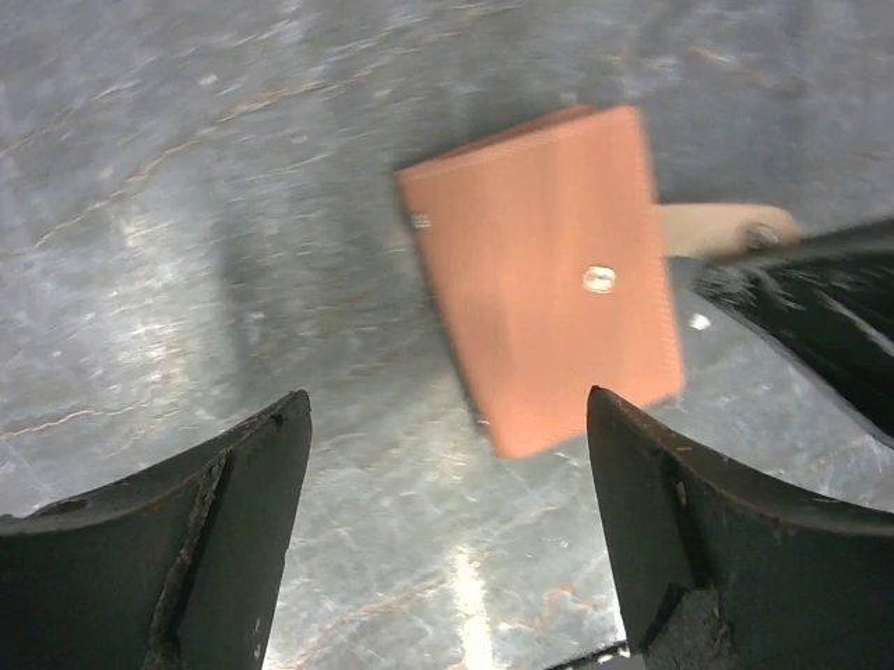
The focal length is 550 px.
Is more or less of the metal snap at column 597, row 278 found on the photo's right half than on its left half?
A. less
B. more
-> B
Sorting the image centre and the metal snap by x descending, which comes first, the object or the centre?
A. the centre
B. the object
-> B
